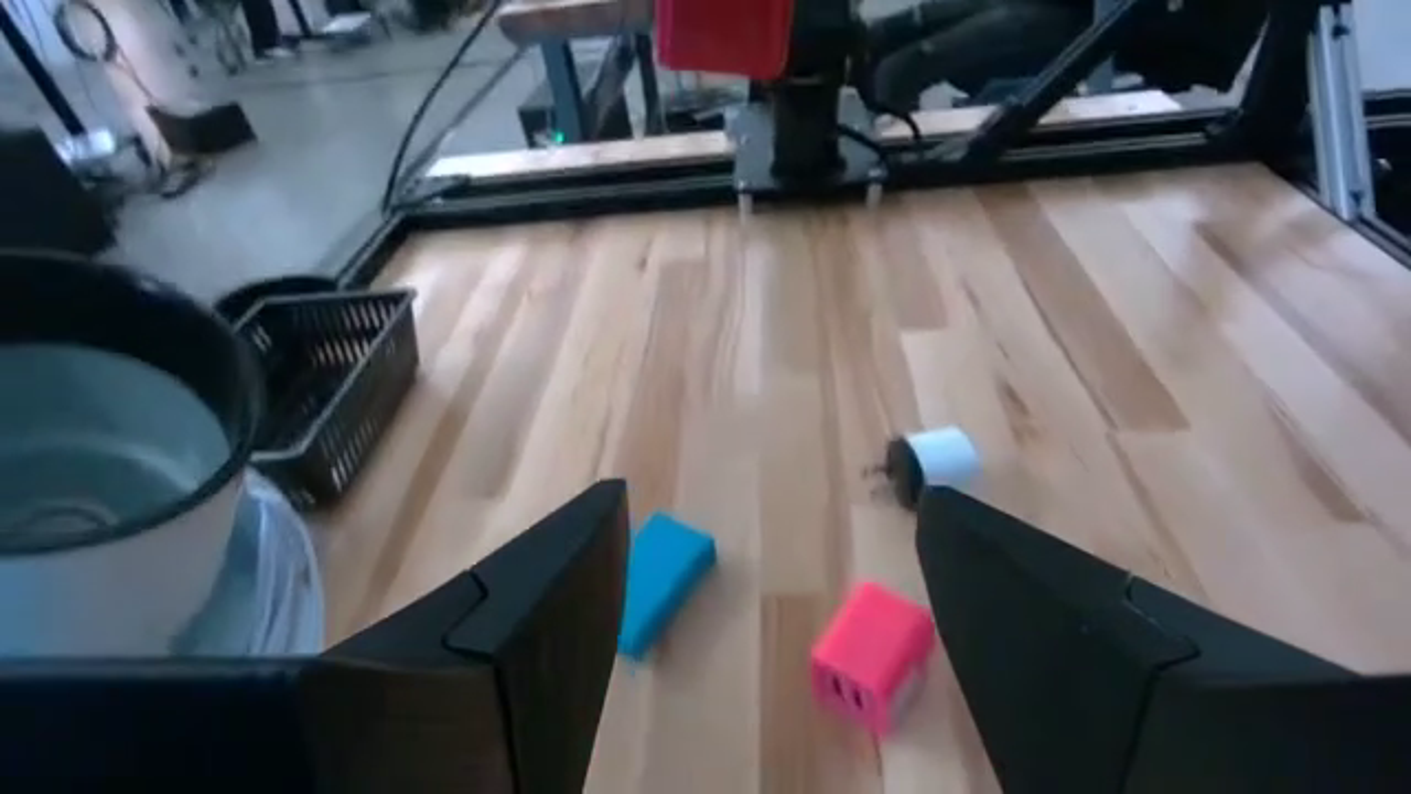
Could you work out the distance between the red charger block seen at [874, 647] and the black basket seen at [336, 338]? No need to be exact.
approx. 422 mm

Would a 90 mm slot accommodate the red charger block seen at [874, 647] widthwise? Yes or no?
yes

